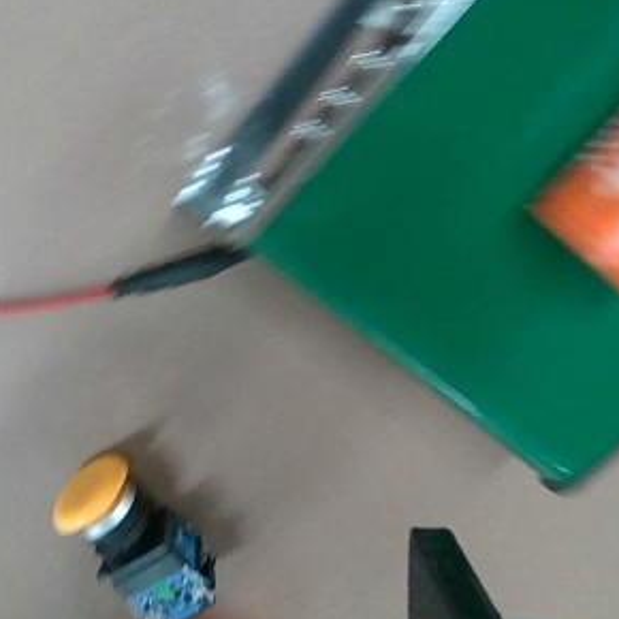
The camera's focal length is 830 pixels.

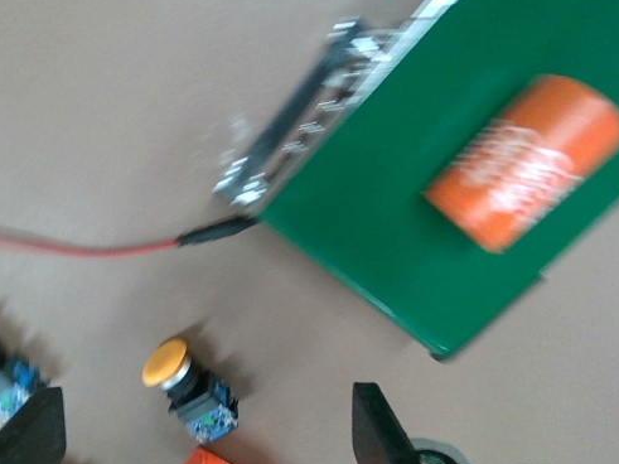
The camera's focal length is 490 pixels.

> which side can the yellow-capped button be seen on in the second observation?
Left
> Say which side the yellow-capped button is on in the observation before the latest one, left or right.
Left
